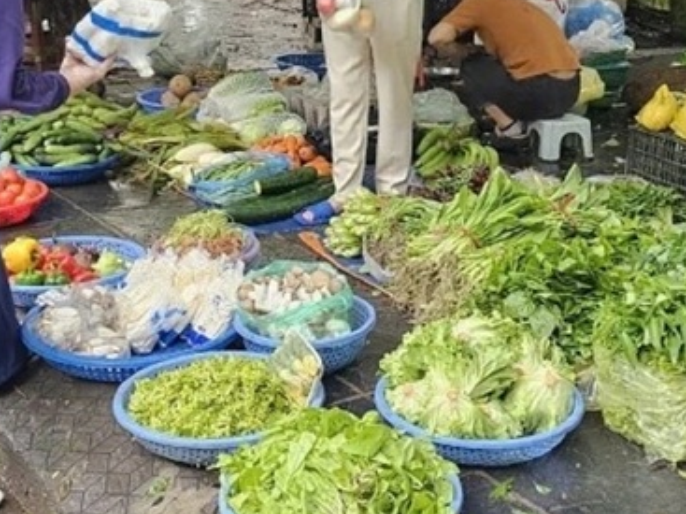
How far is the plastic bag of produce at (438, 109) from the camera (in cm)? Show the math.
Edges: (413, 120), (472, 118)
Real span ≈ 32.6 cm
Span in the image = √((472 - 413)² + (120 - 118)²) = 59 px
Focal length ≈ 1140 px
Distance = focal length × real span / span in the image = 1140 × 32.6 / 59 = 629.9 cm
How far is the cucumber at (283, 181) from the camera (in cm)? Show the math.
Edges: (256, 191), (317, 171)
Real span ≈ 30.1 cm
Span in the image = √((317 - 256)² + (191 - 171)²) = 64 px
Distance = focal length × real span / span in the image = 1140 × 30.1 / 64 = 536.2 cm
